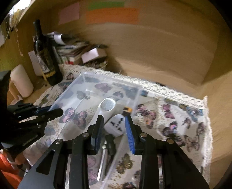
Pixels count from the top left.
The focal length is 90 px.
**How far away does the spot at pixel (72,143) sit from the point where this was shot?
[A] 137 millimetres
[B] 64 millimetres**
[B] 64 millimetres

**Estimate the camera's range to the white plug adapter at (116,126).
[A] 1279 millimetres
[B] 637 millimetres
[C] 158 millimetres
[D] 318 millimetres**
[C] 158 millimetres

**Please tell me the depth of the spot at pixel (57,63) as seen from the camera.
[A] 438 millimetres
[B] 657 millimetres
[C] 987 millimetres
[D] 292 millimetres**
[D] 292 millimetres

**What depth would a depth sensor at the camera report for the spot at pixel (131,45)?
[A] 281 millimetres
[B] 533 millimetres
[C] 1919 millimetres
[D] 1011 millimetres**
[A] 281 millimetres

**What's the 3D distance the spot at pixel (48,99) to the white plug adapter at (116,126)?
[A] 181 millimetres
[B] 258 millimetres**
[B] 258 millimetres

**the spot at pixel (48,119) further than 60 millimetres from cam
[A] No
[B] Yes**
[B] Yes

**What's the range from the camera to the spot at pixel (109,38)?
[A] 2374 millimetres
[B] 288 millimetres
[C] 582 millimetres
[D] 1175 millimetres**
[B] 288 millimetres

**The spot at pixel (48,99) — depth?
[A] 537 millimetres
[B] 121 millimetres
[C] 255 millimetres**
[C] 255 millimetres

